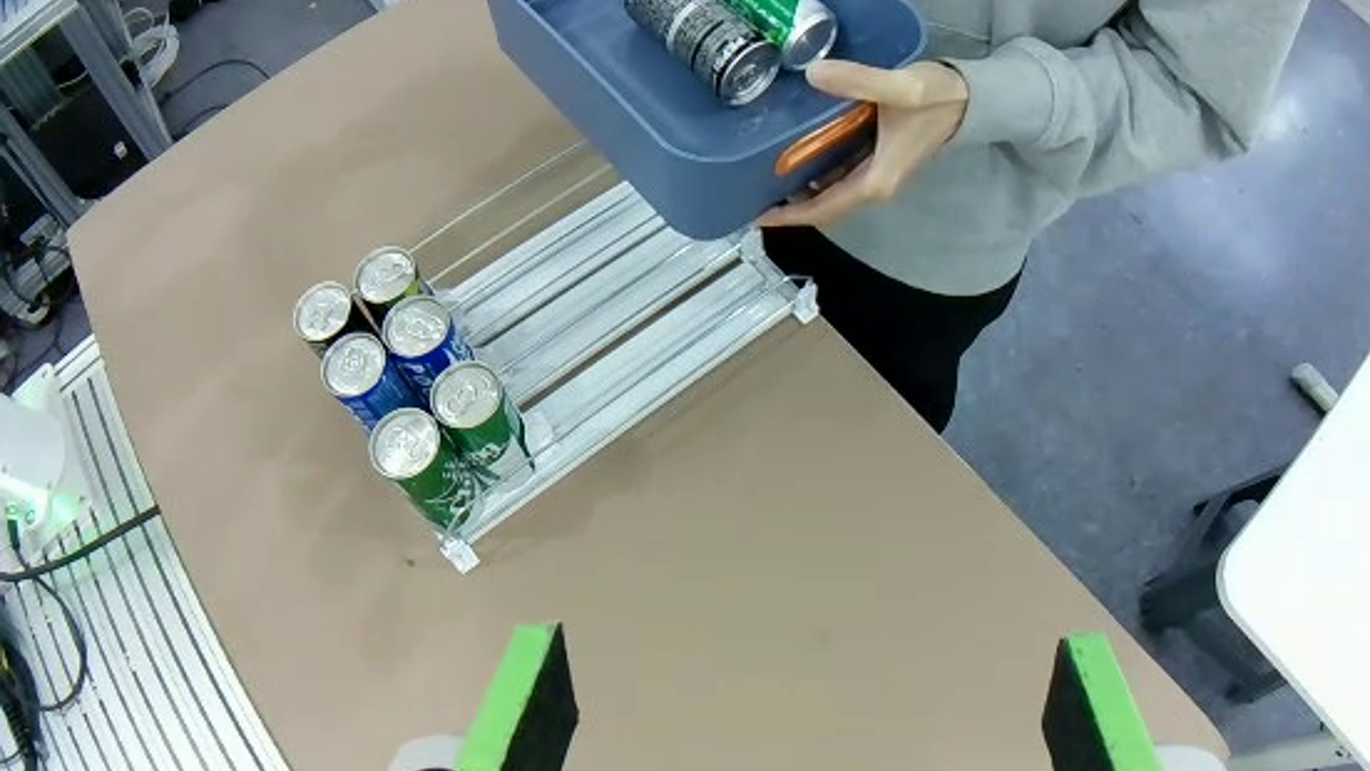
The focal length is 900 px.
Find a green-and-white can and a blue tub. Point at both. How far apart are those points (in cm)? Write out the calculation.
Green-and-white can: pixel (473, 404), depth ≈ 58.9 cm
Blue tub: pixel (709, 162), depth ≈ 46.5 cm
Gap in the image plane ≈ 21.7 cm
Depth gap = 58.9 - 46.5 = 12.4 cm
Total distance = √(gap in the image plane² + depth gap²) = √(21.7² + 12.4²) = 25.0 cm
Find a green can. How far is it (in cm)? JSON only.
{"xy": [411, 453], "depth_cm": 57.0}
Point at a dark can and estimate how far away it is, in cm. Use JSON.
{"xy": [672, 6], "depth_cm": 55.1}
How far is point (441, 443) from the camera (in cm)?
58.3
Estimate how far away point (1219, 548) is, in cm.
160.2
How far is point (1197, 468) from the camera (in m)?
1.75
